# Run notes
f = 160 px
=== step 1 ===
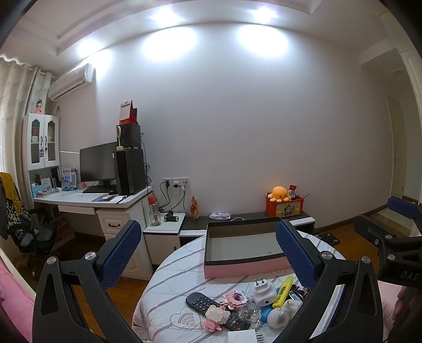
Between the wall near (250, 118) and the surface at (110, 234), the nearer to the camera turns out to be the surface at (110, 234).
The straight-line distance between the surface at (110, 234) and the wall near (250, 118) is 61.5 inches.
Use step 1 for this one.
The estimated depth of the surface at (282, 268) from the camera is 13.9 inches.
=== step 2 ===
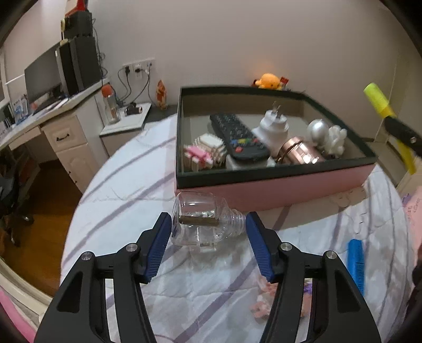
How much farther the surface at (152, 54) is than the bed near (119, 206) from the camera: 28.2 inches.
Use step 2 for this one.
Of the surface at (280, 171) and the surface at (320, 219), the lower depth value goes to the surface at (280, 171).
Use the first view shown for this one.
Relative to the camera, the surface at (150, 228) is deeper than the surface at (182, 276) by 34.3 inches.
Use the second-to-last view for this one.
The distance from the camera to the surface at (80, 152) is 53.2 inches.
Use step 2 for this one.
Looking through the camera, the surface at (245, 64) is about 39.5 inches away.
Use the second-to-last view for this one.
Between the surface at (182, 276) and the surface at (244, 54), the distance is 72.9 inches.
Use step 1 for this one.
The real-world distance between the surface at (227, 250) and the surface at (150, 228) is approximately 37.3 inches.
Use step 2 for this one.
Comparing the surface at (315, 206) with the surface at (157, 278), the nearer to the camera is the surface at (157, 278).
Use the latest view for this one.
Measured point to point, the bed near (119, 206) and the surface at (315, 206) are 8.6 inches apart.
